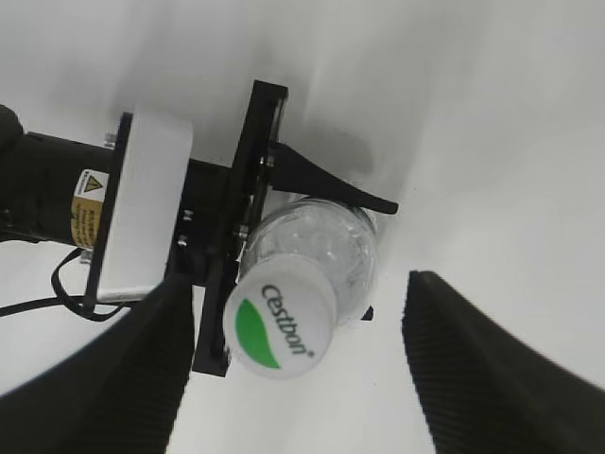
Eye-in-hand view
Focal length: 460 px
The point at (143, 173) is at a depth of 160 millimetres.
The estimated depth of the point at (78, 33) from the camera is 295 millimetres.
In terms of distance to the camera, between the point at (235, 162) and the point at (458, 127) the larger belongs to the point at (458, 127).
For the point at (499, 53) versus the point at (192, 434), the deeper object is the point at (192, 434).
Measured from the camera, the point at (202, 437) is 328 millimetres away.
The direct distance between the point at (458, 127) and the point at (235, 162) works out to 128 millimetres.
